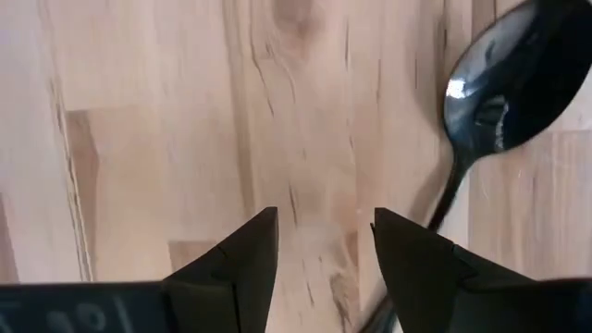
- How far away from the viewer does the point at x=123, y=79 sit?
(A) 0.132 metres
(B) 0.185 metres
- (A) 0.132 metres
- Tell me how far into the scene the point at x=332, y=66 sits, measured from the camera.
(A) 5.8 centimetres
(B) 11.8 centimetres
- (B) 11.8 centimetres
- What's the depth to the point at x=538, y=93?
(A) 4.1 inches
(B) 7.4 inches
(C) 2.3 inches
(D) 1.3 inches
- (A) 4.1 inches
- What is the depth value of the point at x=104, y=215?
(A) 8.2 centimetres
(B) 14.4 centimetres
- (B) 14.4 centimetres
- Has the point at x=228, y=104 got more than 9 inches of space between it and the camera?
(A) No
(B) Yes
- (A) No
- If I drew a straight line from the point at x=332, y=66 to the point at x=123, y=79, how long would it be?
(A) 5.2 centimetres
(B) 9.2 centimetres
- (B) 9.2 centimetres
